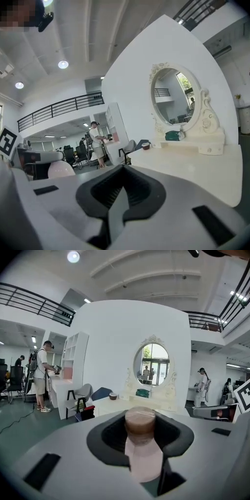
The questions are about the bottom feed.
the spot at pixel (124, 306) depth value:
111 centimetres
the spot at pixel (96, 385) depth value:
138 centimetres
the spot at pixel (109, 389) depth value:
119 centimetres
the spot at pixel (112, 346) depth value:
118 centimetres
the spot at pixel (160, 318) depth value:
78 centimetres
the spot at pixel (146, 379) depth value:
89 centimetres
